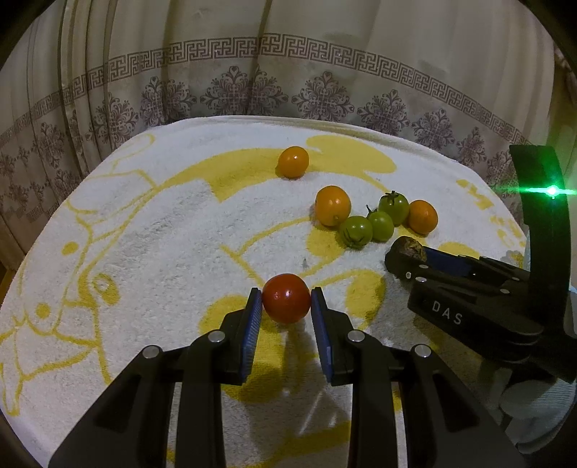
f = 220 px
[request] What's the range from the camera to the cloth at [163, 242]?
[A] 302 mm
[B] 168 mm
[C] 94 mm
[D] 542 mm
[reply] B
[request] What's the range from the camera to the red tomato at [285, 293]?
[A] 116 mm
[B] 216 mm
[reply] A
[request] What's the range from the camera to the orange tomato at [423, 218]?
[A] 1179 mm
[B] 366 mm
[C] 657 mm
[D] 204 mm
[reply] D
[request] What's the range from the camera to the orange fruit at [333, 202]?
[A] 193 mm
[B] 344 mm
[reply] A
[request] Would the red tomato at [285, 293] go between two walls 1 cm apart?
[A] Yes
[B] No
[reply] B
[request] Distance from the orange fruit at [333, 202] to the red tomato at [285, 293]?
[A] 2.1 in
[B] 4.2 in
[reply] B
